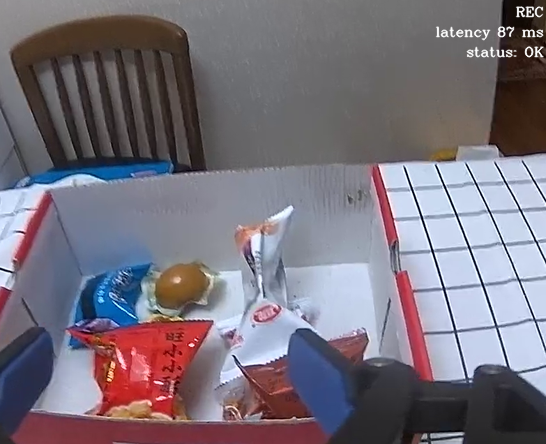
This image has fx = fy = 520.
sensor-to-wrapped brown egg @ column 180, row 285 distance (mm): 425
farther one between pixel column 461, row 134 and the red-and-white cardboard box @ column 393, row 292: pixel column 461, row 134
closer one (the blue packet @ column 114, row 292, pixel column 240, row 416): pixel column 240, row 416
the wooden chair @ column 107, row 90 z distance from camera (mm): 1145
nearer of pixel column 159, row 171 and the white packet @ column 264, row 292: white packet @ column 264, row 292
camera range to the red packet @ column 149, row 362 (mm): 325
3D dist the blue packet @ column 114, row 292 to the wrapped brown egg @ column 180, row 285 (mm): 55
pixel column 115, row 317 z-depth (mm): 394
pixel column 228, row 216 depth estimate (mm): 428
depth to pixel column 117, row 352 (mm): 324
